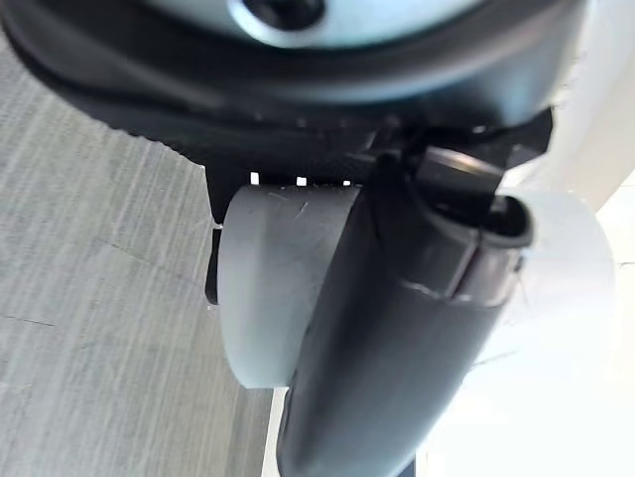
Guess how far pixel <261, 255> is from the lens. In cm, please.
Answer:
9.6 centimetres
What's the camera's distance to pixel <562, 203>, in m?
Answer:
0.105 metres
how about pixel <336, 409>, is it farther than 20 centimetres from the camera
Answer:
no
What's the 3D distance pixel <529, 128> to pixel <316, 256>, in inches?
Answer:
2.5 inches
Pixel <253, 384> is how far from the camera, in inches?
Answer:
4.0 inches
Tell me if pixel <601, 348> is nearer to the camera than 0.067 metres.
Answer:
no
